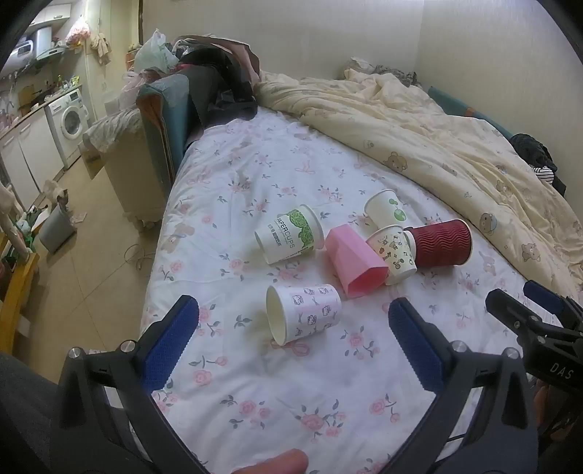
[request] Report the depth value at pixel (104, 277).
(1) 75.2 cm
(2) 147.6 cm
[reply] 1
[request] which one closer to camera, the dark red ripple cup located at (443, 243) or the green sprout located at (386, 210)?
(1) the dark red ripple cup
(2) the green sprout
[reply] 1
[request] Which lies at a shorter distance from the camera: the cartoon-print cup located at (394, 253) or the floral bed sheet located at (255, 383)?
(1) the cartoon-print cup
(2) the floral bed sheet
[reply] 2
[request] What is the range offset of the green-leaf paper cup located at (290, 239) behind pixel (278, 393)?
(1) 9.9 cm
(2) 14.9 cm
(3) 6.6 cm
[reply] 1
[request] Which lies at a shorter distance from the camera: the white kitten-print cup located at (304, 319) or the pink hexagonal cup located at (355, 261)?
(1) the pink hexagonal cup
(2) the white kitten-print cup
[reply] 2
